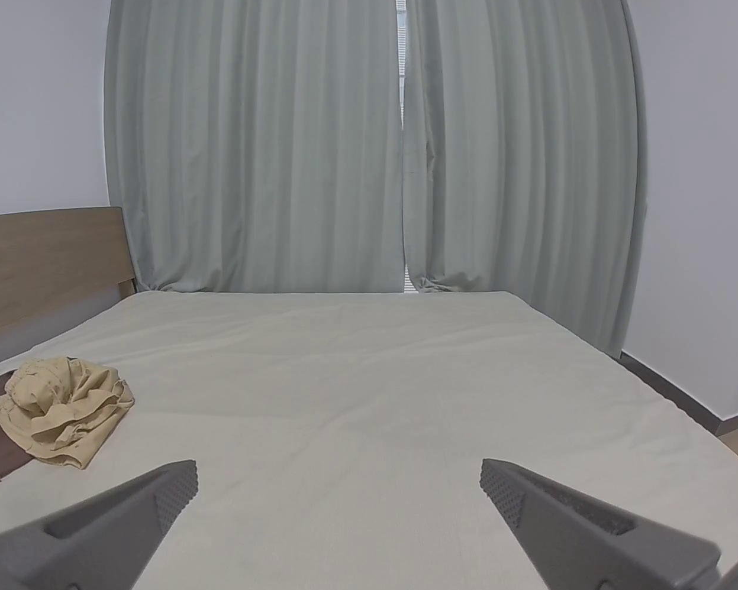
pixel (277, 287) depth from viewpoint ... 149cm
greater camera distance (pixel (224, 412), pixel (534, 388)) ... pixel (534, 388)
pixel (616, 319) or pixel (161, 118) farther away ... pixel (616, 319)
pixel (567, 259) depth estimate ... 143cm
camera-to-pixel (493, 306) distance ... 127cm
